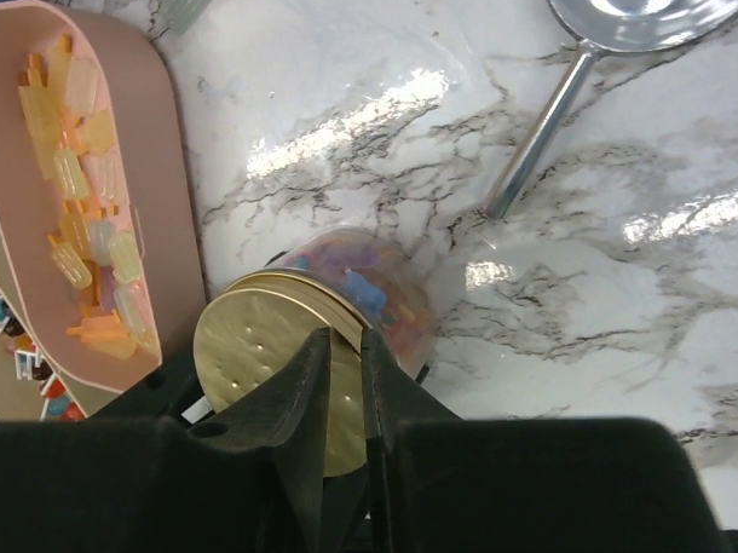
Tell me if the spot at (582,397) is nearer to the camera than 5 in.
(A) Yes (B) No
B
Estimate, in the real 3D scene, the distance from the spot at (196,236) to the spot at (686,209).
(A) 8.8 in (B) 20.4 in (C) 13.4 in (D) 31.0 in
A
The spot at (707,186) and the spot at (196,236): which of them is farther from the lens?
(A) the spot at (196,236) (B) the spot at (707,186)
A
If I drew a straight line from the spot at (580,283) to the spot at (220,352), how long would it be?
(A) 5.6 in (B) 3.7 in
A
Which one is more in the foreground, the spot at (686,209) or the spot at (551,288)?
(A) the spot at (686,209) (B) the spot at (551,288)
A
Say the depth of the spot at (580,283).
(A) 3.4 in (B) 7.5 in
B
